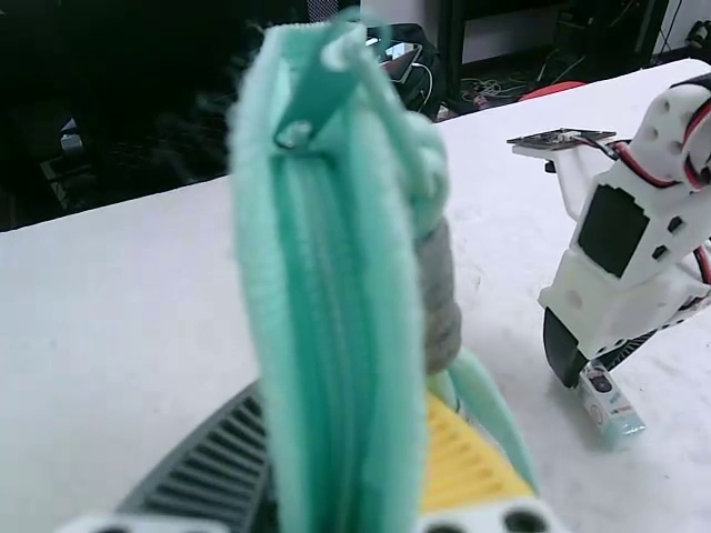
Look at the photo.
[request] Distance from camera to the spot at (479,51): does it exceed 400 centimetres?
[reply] no
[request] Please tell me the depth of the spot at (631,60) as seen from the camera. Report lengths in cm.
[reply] Close to 178.8 centimetres.
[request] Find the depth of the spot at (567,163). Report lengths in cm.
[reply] That's 24.3 centimetres.
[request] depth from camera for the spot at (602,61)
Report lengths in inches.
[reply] That's 72.0 inches.
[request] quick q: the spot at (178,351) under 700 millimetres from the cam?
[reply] yes
